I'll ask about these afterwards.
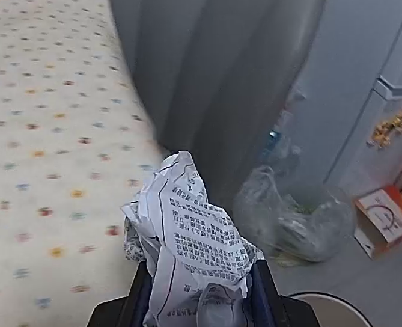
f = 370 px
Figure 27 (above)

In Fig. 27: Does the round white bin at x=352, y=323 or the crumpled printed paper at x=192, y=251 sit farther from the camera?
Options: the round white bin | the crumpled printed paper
the round white bin
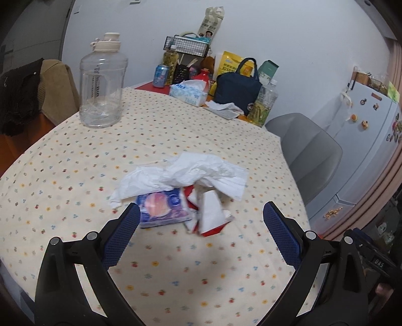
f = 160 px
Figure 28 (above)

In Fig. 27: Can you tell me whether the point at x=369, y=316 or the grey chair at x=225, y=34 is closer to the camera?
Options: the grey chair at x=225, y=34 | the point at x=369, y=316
the grey chair at x=225, y=34
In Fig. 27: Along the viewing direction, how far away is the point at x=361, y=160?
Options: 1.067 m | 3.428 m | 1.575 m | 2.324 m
1.067 m
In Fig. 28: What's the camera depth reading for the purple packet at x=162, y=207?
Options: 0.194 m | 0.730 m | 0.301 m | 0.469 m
0.194 m
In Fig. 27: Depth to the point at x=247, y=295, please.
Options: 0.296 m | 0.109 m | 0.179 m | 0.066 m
0.109 m
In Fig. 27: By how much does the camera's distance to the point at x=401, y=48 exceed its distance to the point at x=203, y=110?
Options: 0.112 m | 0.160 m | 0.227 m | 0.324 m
0.160 m
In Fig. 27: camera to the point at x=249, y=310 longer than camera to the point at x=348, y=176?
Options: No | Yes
No
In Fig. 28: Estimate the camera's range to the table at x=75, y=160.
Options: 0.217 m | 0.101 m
0.217 m
